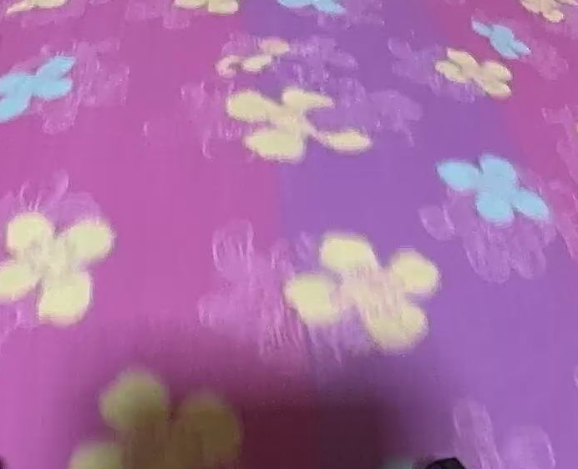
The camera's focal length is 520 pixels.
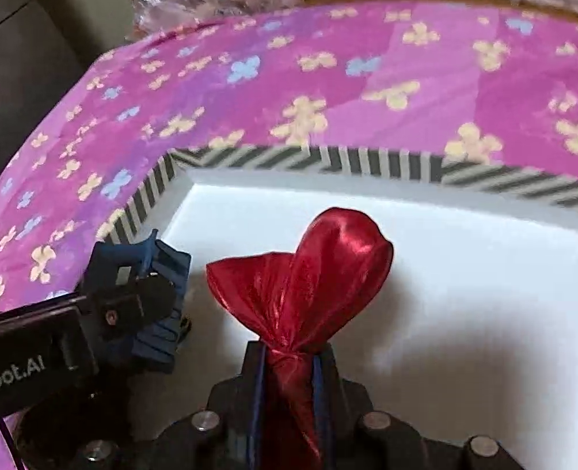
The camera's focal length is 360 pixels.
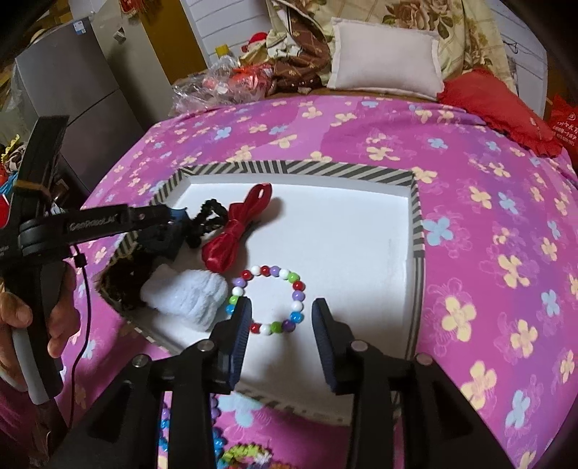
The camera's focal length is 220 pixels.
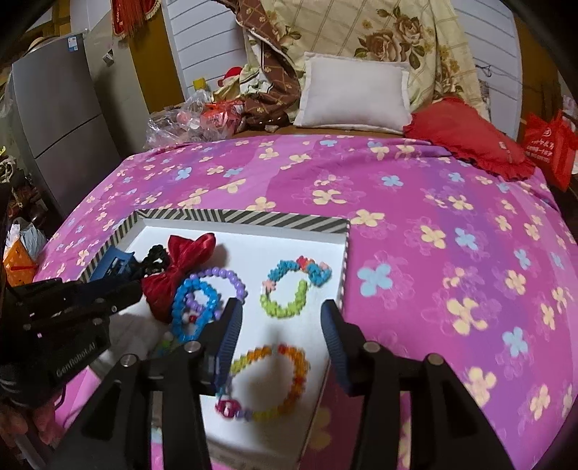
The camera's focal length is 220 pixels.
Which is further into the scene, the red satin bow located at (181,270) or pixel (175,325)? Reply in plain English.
the red satin bow located at (181,270)
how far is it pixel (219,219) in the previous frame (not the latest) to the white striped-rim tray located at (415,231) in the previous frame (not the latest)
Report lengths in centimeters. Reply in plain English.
About 20.3 centimetres apart.
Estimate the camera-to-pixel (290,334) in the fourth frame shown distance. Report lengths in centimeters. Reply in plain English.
It's roughly 17.5 centimetres from the lens.
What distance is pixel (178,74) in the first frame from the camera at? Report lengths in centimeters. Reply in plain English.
Estimated at 19.7 centimetres.
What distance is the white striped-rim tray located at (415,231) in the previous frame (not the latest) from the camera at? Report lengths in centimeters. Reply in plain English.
16.3 centimetres.
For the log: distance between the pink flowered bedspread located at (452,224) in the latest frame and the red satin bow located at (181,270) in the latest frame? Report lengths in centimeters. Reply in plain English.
I get 34.2 centimetres.
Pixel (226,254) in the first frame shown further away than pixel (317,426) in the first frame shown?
Yep
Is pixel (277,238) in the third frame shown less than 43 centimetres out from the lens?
Yep
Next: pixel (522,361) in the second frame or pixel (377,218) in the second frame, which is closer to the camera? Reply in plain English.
Looks like pixel (522,361) in the second frame.
